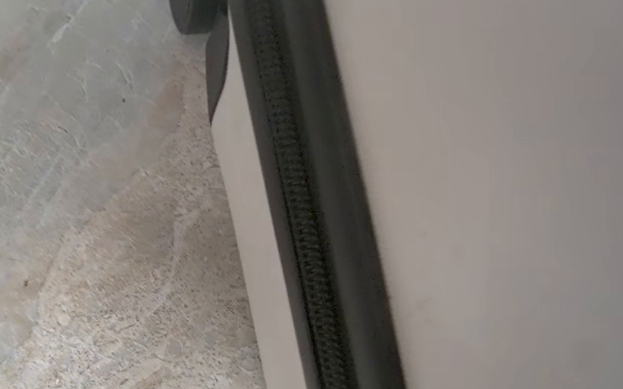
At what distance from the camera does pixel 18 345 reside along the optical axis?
18.7cm

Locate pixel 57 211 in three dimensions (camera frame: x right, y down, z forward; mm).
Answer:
(-111, 7, 208)

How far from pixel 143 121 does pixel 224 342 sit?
102 millimetres

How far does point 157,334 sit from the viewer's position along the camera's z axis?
0.687ft

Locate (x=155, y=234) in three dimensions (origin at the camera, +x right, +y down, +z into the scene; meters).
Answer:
(-0.071, 0.017, 0.221)

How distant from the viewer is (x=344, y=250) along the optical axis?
0.343ft

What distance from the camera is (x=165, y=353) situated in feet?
0.68

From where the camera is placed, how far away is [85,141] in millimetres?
221

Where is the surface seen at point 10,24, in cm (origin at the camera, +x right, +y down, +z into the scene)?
(-13.6, -7.1, 22.3)

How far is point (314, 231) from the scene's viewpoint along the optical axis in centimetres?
10.9

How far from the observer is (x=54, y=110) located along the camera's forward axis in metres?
0.22

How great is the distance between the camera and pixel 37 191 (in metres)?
0.21

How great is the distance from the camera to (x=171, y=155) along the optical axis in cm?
23.4
